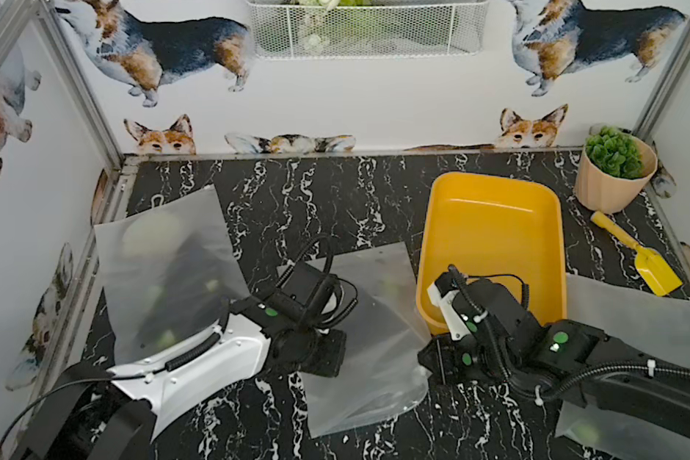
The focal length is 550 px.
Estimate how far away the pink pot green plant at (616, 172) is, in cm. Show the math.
Actual size ≈ 17.3 cm
Edges: (605, 214), (627, 129)
Size in the image = √((627 − 605)² + (214 − 129)²) = 88 px
Distance = focal length × actual size ÷ size in the image = 550 × 17.3 ÷ 88 = 108.1 cm
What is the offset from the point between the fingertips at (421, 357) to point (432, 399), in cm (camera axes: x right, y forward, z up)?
2.6, 6.7, -8.7
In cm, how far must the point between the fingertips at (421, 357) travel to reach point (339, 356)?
12.9
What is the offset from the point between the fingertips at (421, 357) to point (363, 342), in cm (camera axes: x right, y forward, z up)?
-8.5, 10.0, -0.2
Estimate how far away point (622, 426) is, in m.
0.805
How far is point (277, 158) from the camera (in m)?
1.263
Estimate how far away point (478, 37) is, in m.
0.969
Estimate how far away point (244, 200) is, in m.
1.163
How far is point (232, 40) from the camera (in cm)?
105.4
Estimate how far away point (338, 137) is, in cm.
125.5
